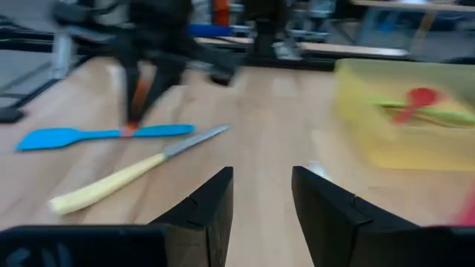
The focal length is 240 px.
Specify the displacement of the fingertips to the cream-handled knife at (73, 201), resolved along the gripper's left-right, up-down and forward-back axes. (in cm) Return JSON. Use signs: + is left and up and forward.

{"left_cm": 16.3, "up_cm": -7.8, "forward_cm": 8.5}

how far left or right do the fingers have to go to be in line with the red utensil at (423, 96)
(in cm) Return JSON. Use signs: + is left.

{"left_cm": -28.2}

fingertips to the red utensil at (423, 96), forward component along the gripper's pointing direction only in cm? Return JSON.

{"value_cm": 27.9}

